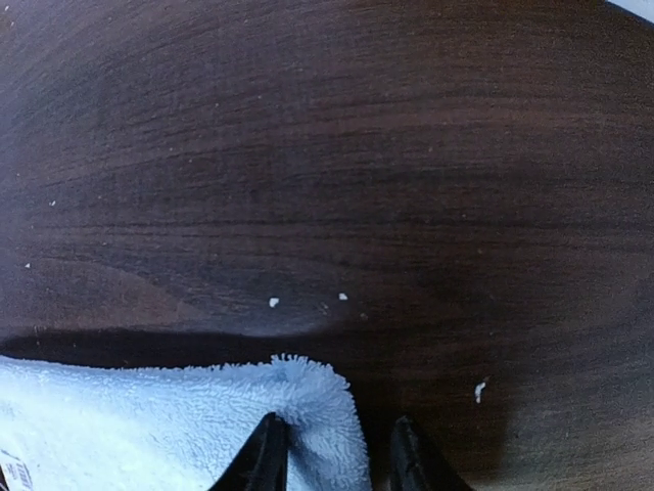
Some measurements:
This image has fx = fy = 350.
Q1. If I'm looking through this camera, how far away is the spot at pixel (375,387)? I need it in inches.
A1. 3.8 in

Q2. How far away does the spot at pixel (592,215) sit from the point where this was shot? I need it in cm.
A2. 7.8 cm

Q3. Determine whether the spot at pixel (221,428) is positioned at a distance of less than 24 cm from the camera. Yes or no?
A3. yes

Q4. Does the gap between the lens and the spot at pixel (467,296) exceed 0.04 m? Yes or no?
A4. yes

